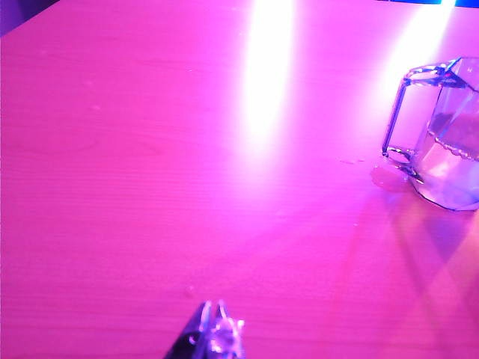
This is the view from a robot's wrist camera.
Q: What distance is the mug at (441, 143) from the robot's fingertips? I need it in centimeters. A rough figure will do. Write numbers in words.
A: Twenty-four centimetres.
